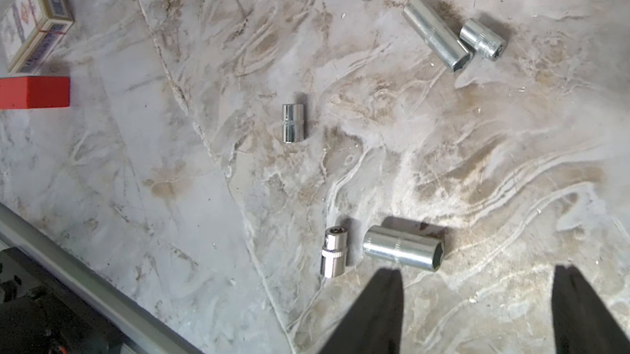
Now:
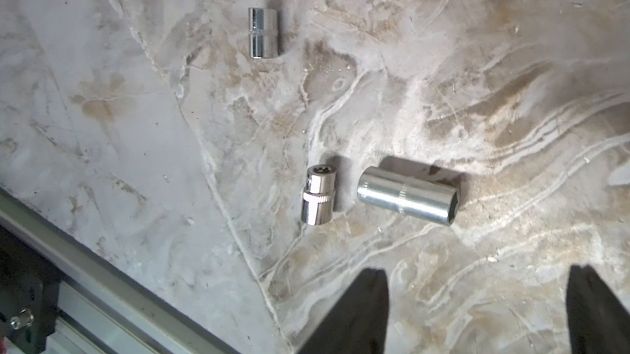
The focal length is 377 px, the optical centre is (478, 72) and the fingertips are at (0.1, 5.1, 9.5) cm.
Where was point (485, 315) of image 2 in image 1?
[469, 351]
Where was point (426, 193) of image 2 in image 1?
[417, 244]
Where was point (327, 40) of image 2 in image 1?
[341, 125]
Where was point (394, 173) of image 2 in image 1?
[392, 229]
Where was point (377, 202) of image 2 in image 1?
[379, 255]
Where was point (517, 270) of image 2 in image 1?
[493, 309]
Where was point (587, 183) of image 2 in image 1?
[540, 229]
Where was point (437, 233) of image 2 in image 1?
[428, 280]
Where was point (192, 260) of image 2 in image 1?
[232, 317]
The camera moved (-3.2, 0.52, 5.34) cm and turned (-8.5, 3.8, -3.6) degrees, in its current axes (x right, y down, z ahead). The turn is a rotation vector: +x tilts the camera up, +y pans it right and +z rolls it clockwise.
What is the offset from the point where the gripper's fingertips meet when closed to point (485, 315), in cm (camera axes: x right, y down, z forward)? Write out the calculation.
Same point in image 1: (469, 351)
Lens distortion: small
Without the rotation = (469, 351) rotated by (8.5, -3.8, 3.6) degrees = (431, 272)
Parallax in x = 431 − 485 = -54 px
Pixels from centre = 431 − 478 = -47 px
Depth = (focal length × move right − pixels from centre × move ahead) / parallax = (377 × (-3.2) − (-47) × 5.34) / (-54) = (-1206.4 − (-250.98)) / (-54) = -955.42 / (-54) = 17.7 cm
Right of the camera ≈ 0.3 cm
Down from the camera ≈ 10.6 cm
From the fingertips = (right, down, depth) − fingertips = (0.3, 10.6, 17.7) − (0.1, 5.1, 9.5) = (0.2, 5.5, 8.2) cm
Between the fingers? no
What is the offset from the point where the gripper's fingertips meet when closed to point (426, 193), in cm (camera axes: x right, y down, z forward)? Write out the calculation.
Same point in image 1: (417, 244)
Lens distortion: small
Without the rotation = (417, 244) rotated by (8.5, -3.8, 3.6) degrees = (386, 177)
Parallax in x = 386 − 426 = -40 px
Pixels from centre = 386 − 478 = -92 px
Depth = (focal length × move right − pixels from centre × move ahead) / parallax = (377 × (-3.2) − (-92) × 5.34) / (-40) = (-1206.4 − (-491.28)) / (-40) = -715.12 / (-40) = 17.9 cm
Right of the camera ≈ -2.5 cm
Down from the camera ≈ 5.4 cm
From the fingertips = (right, down, depth) − fingertips = (-2.5, 5.4, 17.9) − (0.1, 5.1, 9.5) = (-2.6, 0.3, 8.4) cm
Between the fingers? no
